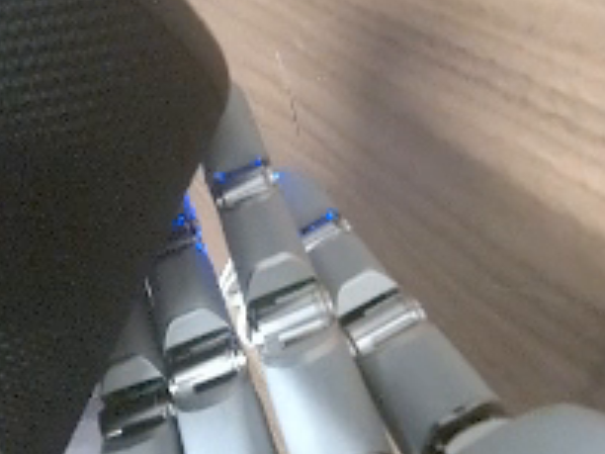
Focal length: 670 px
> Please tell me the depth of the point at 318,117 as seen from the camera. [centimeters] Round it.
around 26 centimeters
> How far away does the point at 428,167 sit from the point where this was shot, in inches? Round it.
around 8 inches
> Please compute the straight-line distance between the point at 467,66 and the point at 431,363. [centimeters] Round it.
around 11 centimeters
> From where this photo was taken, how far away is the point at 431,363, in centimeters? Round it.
around 10 centimeters
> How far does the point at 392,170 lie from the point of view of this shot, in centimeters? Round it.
around 22 centimeters
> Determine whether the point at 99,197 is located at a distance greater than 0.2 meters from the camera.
no
